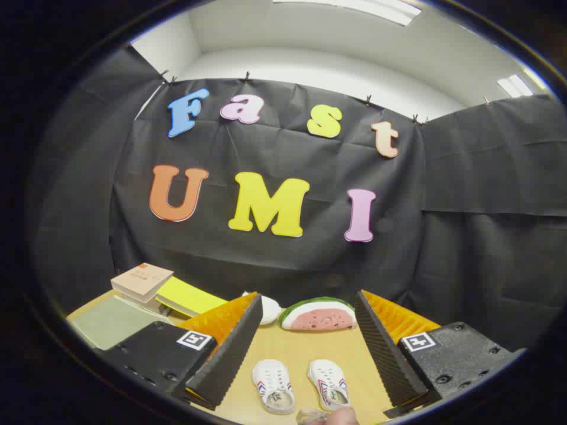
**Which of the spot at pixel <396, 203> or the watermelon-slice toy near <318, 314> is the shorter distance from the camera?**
the watermelon-slice toy near <318, 314>

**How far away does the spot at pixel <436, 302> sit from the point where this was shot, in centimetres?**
65.8 cm

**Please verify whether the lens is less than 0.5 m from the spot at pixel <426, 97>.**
no

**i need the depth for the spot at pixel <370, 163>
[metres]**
0.965 m

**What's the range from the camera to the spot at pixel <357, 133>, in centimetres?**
98.2 cm

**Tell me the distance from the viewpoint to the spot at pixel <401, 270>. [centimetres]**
90.4 cm

